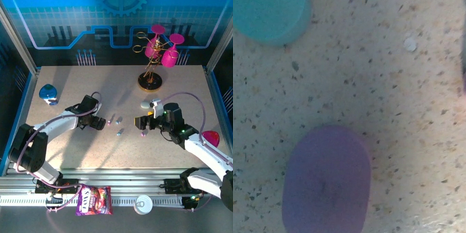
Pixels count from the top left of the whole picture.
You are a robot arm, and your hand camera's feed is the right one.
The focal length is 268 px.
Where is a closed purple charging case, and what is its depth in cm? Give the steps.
Pixel: (326, 188)
Edge pixels: (283, 184), (369, 194)
Size in pixels = √((369 - 283)² + (194 - 184)²) = 87 px
Real size ≈ 4.0 cm
Depth = focal length × real size / size in pixels = 268 × 4.0 / 87 = 12.3 cm
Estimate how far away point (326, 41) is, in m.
0.148
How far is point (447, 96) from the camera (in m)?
0.144
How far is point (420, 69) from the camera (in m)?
0.145
